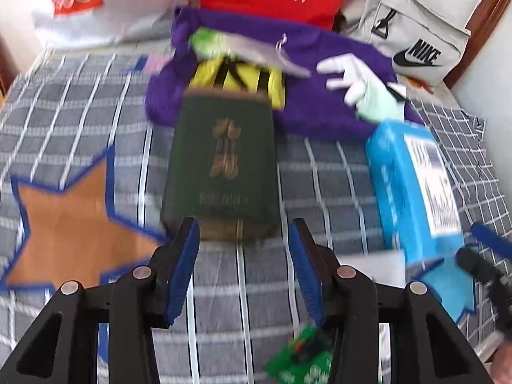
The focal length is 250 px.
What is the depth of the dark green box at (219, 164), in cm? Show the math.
True size ~ 7.7 cm
Edges: (169, 157), (277, 173)
Apparent size = sqrt((277 - 169)**2 + (173 - 157)**2) = 109 px
Distance from the camera = focal length * true size / apparent size = 250 * 7.7 / 109 = 17.7 cm
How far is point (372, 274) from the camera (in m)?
0.173
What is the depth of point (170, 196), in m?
0.156
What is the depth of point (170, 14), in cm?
30.6
